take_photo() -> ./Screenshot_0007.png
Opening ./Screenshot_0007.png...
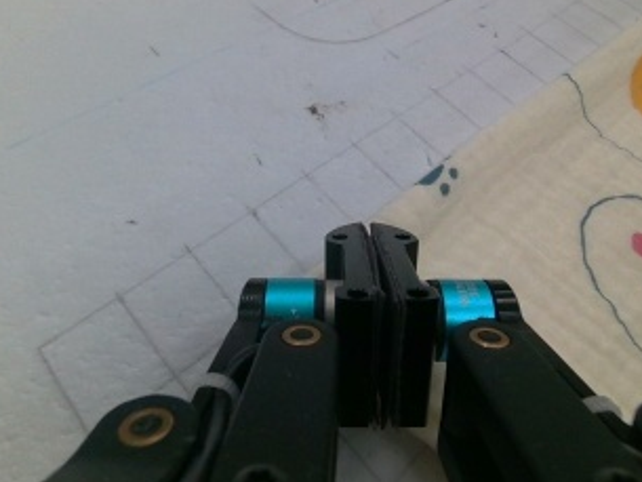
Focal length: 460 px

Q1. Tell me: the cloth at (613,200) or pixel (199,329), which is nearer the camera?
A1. Pixel (199,329).

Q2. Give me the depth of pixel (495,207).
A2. Around 135 millimetres.

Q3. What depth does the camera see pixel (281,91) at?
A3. Around 149 millimetres.

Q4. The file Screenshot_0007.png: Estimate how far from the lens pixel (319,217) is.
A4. Around 126 millimetres.

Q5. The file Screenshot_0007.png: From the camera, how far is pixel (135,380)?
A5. Around 100 millimetres.

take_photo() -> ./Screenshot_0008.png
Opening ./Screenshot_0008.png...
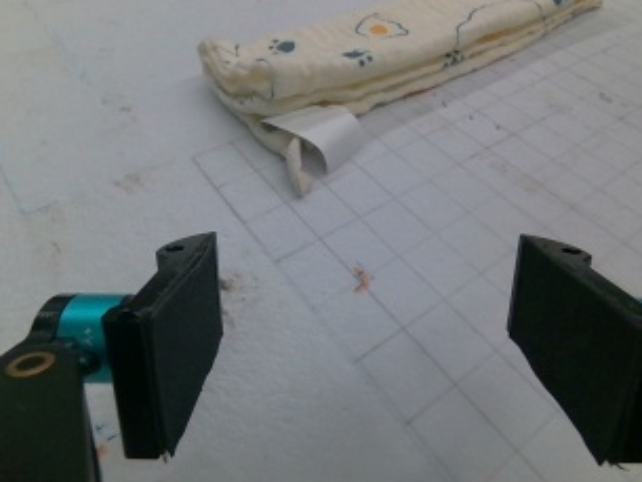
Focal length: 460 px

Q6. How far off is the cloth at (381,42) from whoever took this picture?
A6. Around 230 millimetres.

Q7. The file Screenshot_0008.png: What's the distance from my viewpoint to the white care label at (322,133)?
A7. Around 199 millimetres.

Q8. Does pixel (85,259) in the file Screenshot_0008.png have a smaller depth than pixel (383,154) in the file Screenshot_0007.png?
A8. No.

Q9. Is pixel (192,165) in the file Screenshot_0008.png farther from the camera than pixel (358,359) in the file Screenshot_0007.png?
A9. Yes.

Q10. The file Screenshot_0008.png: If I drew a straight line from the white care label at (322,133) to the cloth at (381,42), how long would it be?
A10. Around 69 millimetres.

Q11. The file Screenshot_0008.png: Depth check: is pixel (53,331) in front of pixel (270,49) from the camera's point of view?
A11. Yes.

